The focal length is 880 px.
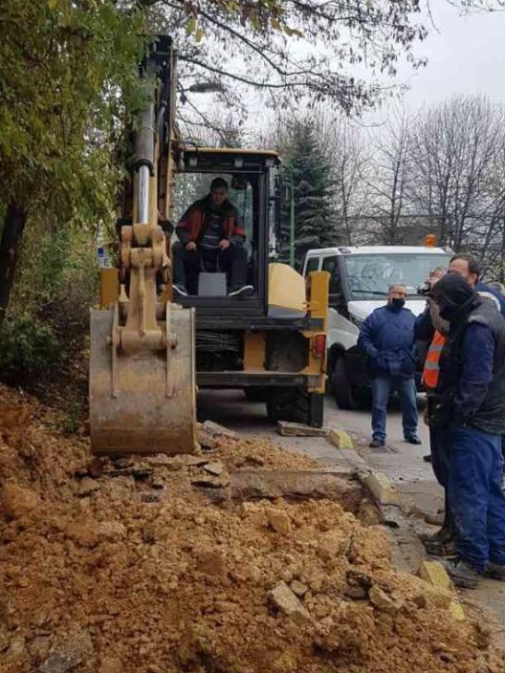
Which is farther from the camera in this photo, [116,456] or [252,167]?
[252,167]

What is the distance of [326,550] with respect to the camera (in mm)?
4694

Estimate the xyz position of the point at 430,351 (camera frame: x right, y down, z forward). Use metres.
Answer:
(1.35, 0.12, 6.76)

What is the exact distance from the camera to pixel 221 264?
10.3 m

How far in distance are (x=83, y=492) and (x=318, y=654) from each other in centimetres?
240

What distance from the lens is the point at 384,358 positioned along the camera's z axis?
10062mm

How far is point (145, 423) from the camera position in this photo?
529 centimetres

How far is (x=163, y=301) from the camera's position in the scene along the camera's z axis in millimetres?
6191

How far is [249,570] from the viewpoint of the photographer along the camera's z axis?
4181mm

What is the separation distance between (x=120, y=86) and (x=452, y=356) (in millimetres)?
3238

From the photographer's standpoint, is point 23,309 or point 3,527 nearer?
point 3,527

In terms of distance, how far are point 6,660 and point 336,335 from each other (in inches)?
381

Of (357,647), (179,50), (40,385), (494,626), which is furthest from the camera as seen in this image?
(179,50)

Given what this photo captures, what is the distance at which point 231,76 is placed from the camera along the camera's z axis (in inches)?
529

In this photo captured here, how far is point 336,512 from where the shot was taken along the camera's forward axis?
18.8 ft

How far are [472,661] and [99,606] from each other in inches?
65.3

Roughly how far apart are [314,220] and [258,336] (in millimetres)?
28278

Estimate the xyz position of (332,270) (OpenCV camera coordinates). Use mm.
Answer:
(1203, -1001, 13514)

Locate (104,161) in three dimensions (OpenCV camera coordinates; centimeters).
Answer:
(-113, -133, 674)

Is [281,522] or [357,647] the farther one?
[281,522]

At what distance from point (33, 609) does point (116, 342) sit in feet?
5.94

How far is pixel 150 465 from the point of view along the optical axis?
20.4 ft

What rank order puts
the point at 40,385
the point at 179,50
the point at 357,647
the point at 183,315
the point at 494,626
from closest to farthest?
1. the point at 357,647
2. the point at 494,626
3. the point at 183,315
4. the point at 40,385
5. the point at 179,50
